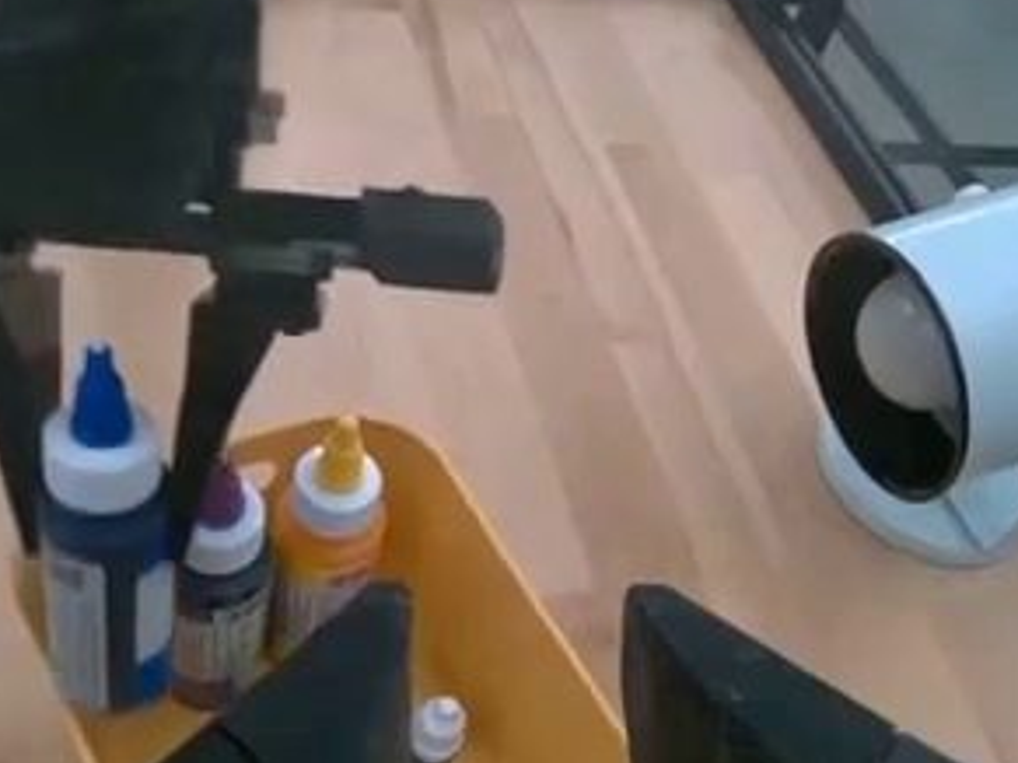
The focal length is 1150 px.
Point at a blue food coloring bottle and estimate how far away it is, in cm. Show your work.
Location: (103, 551)
Endpoints: (43, 532), (166, 523)
Apparent size = √((166 − 43)² + (532 − 523)²) = 123 px
Real size ≈ 2.9 cm
Depth = focal length × real size / apparent size = 1150 × 2.9 / 123 = 27.1 cm
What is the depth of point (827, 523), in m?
0.50
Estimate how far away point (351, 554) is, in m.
0.36
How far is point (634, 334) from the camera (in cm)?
56.1
